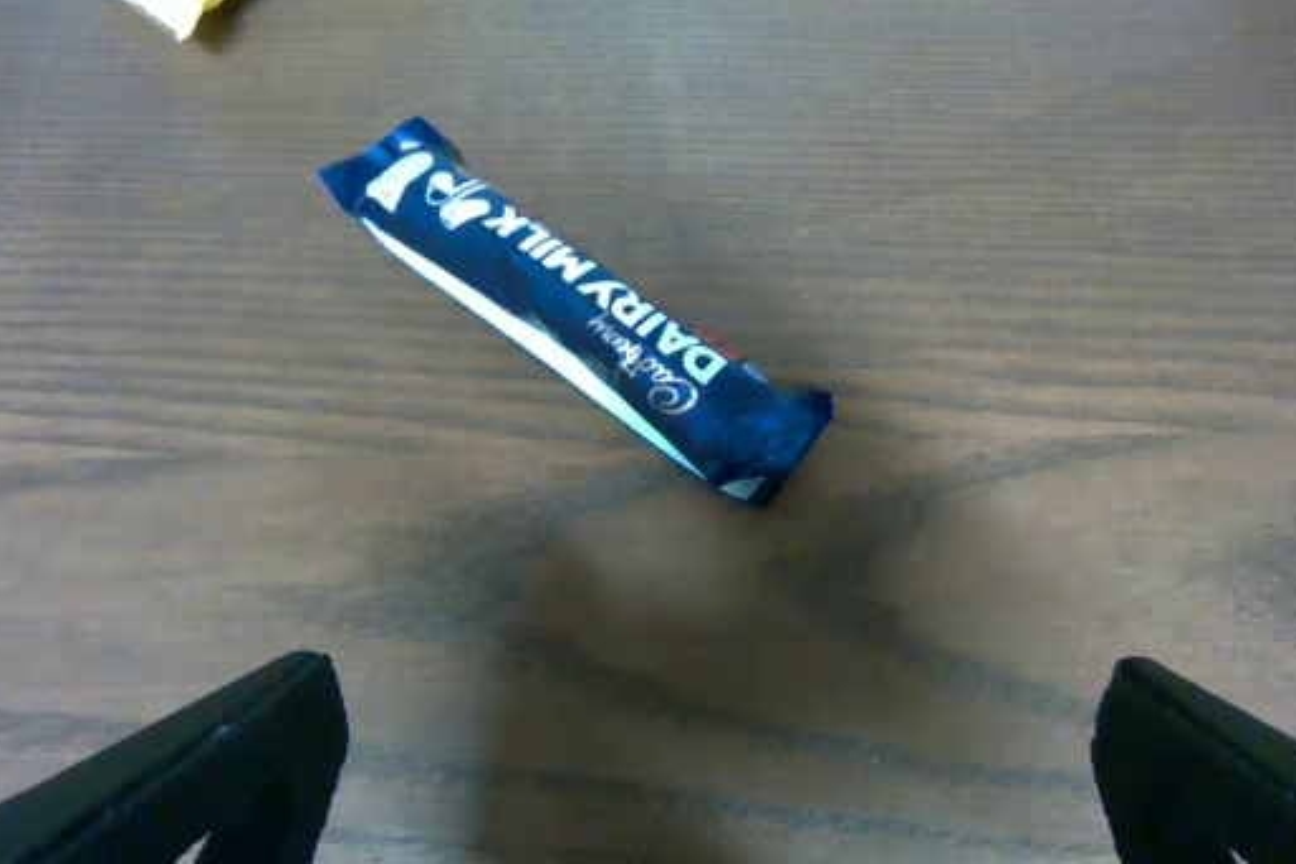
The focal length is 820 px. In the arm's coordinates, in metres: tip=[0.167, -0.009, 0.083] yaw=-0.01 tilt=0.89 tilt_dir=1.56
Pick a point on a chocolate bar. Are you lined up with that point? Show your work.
Chocolate bar: at (660, 372)
Where the gripper would land, going straight down: (706, 744)
Error right in the image ≈ -0.012 m
Error up in the image ≈ 0.080 m
Image right, in the arm's axes = (cos(yaw), sin(yaw)) = (cos(-0.01), sin(-0.01)) = (1.000, -0.010)
Image up, in the arm's axes = (-sin(yaw), cos(yaw)) = (0.010, 1.000)
Move = error right × image right + error up × image up = -0.012 × (1.000, -0.010) + 0.080 × (0.010, 1.000) = (-0.011, 0.080) m
Goal = tip + move = (0.167, -0.009) + (-0.011, 0.080) = (0.156, 0.071) m
Length of the move = √((-0.011)² + 0.080²) = 0.081 m
Lined up (within 0.02 m)? 0.081 ≥ 0.02, so no
